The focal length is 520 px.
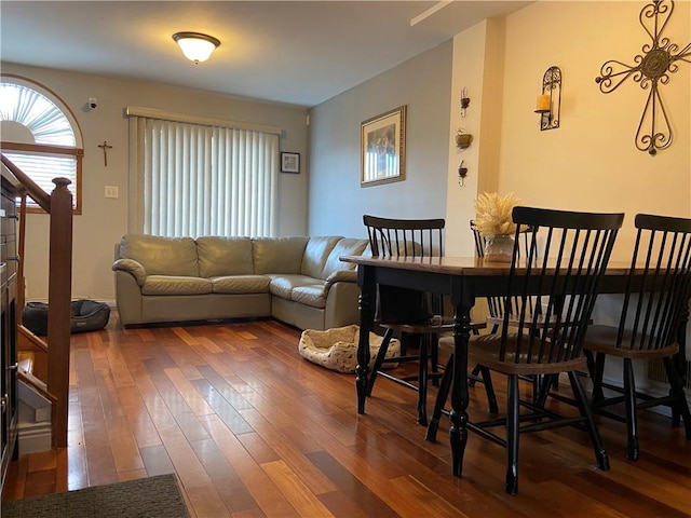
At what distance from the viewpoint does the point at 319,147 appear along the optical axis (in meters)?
6.21

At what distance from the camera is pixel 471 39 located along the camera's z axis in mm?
3742

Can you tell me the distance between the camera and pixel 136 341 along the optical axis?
13.1ft

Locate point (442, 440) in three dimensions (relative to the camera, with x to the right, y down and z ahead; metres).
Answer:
(0.41, 0.77, 2.17)

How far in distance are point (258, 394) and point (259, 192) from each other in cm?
388

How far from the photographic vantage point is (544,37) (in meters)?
3.31

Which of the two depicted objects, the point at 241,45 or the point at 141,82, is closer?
the point at 241,45

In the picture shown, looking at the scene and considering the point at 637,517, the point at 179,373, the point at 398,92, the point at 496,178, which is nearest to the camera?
the point at 637,517

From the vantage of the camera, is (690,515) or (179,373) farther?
(179,373)

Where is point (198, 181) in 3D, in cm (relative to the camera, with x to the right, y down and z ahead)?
(-169, -88, 590)

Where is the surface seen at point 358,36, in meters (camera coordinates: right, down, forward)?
(0.11, -1.75, 4.05)

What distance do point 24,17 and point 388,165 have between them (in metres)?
3.13

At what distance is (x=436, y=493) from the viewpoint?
171 centimetres

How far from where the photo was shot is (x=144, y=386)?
2.82m

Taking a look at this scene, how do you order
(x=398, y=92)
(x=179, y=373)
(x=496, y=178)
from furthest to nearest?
1. (x=398, y=92)
2. (x=496, y=178)
3. (x=179, y=373)

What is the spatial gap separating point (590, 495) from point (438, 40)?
136 inches

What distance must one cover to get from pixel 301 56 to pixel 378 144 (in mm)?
1084

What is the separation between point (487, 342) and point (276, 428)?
978 mm

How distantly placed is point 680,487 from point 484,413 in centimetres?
87

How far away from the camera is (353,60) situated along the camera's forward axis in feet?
15.2

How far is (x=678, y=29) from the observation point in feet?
8.36

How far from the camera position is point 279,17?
12.2ft

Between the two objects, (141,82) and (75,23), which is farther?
(141,82)
